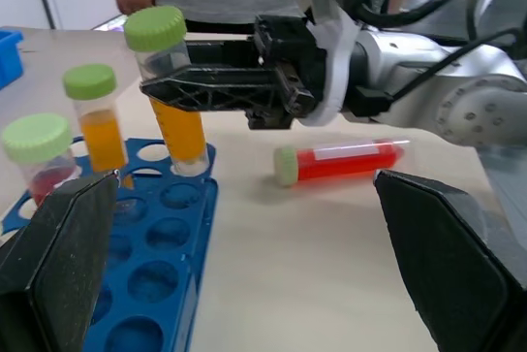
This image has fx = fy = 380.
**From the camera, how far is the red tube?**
About 31.6cm.

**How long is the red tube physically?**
About 10.9cm.

